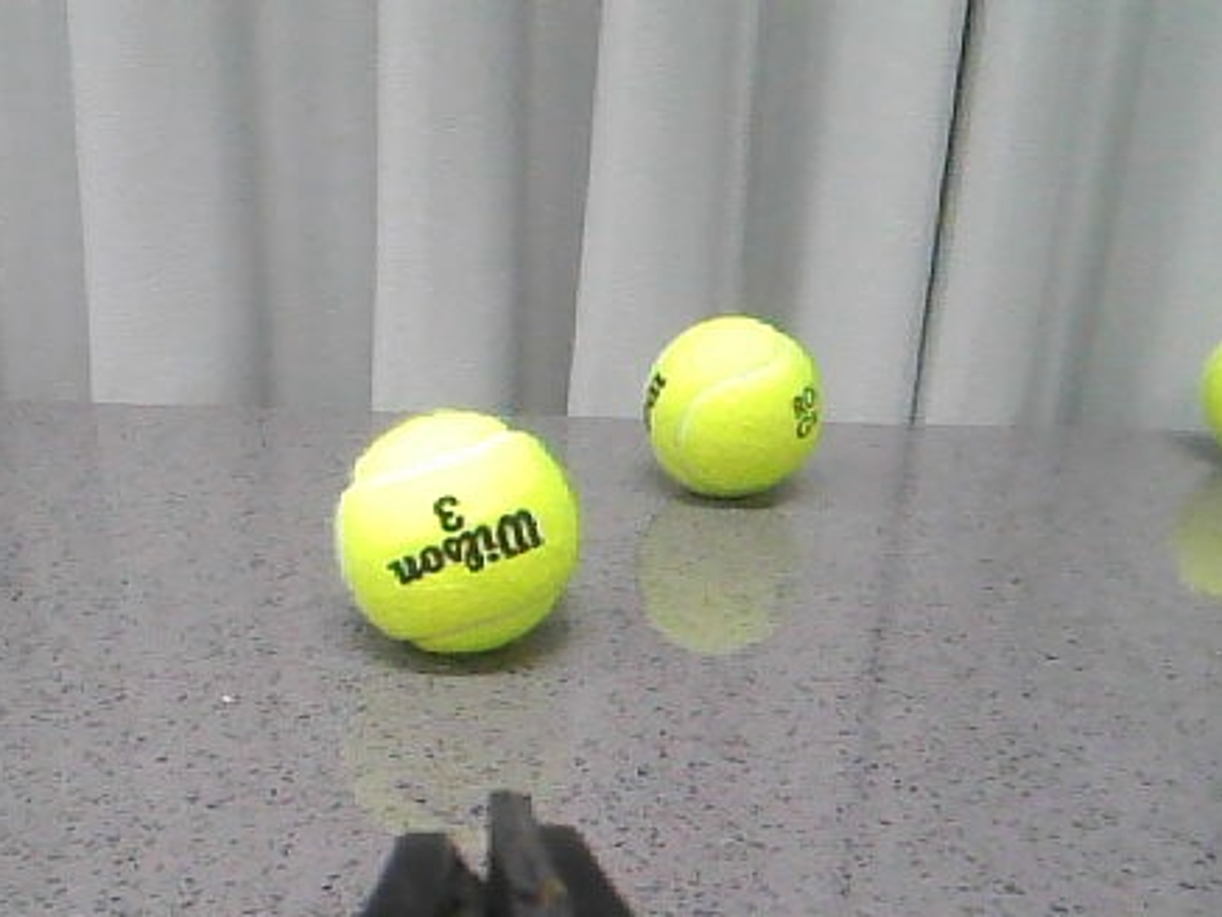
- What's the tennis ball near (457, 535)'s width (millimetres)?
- Approximately 70 millimetres.
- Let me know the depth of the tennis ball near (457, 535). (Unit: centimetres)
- Looks like 36.9 centimetres.
